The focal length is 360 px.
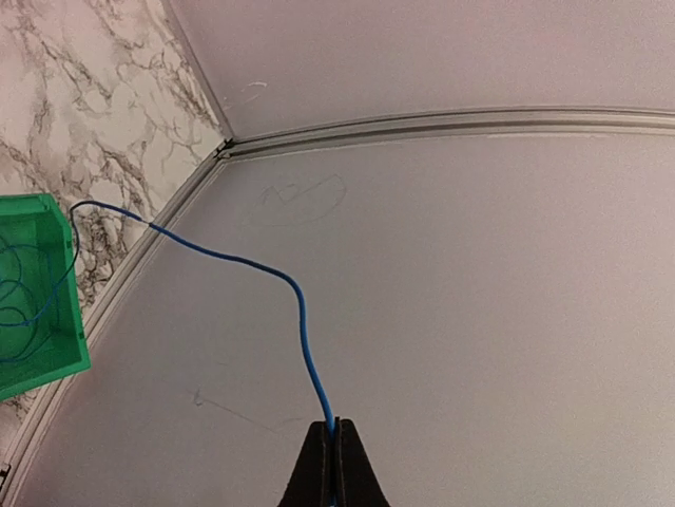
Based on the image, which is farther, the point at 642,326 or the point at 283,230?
the point at 283,230

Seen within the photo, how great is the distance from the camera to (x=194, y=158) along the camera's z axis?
54.5cm

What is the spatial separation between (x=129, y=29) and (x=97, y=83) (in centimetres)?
10.7

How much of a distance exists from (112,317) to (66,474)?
0.717ft

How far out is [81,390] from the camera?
36.2 centimetres

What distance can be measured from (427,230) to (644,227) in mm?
248

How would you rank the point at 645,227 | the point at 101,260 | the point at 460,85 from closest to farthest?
the point at 645,227 < the point at 101,260 < the point at 460,85

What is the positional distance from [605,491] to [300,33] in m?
0.62

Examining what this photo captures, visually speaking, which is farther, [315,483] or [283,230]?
[283,230]

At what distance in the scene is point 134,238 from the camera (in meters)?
0.44

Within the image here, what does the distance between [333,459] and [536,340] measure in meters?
0.25

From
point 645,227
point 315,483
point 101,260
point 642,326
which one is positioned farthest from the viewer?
point 101,260

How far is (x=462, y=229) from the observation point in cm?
36.8

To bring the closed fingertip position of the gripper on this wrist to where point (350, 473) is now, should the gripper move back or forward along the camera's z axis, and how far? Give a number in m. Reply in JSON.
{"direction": "back", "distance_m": 0.028}

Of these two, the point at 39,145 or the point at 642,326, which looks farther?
the point at 39,145

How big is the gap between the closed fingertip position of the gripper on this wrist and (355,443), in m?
0.02

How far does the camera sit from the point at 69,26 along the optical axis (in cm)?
31.1

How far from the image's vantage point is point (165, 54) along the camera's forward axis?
0.47 metres

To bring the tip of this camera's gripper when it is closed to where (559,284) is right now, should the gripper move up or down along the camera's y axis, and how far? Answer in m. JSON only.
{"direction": "up", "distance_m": 0.021}

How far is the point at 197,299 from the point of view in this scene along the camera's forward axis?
0.42 meters

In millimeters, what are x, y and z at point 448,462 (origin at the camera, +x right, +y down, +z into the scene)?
(84, 148, 216)

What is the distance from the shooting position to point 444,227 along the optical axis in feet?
1.24

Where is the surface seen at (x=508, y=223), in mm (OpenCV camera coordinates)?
(191, -29, 354)

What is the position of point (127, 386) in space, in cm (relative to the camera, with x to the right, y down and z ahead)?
(-22.9, 15.4, 35.0)

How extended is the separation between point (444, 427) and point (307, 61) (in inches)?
20.23

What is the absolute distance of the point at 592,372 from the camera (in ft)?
0.72

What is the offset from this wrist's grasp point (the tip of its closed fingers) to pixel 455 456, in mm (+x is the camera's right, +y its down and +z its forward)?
(87, 93, 123)
